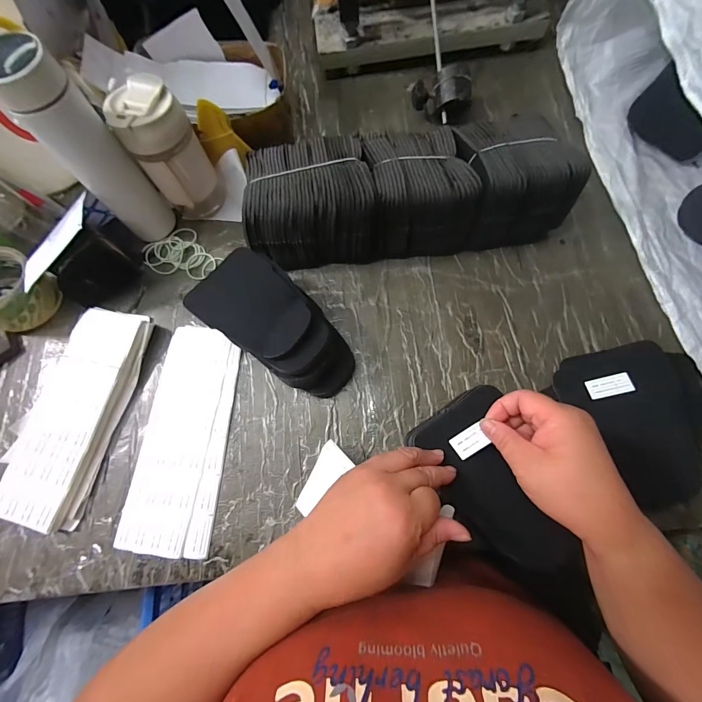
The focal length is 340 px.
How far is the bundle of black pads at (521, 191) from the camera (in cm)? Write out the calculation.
Opposite edges: (459, 156), (587, 157)
True size ≈ 16.3 cm
Size in pixels = sqrt((587 - 459)^2 + (157 - 156)^2) = 128 px
Distance from the camera = focal length * true size / size in pixels = 340 * 16.3 / 128 = 43.3 cm
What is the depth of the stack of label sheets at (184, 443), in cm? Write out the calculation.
Opposite edges: (204, 326), (159, 557)
True size ≈ 28.6 cm
Size in pixels = sqrt((204 - 159)^2 + (557 - 326)^2) = 235 px
Distance from the camera = focal length * true size / size in pixels = 340 * 28.6 / 235 = 41.4 cm
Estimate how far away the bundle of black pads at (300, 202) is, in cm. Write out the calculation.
Opposite edges: (308, 141), (308, 268)
True size ≈ 16.6 cm
Size in pixels = 268 - 141 = 127 px
Distance from the camera = focal length * true size / size in pixels = 340 * 16.6 / 127 = 44.4 cm
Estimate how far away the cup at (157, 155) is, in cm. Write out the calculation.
Opposite edges: (121, 85), (218, 210)
True size ≈ 20.8 cm
Size in pixels = sqrt((218 - 121)^2 + (210 - 85)^2) = 158 px
Distance from the camera = focal length * true size / size in pixels = 340 * 20.8 / 158 = 44.8 cm
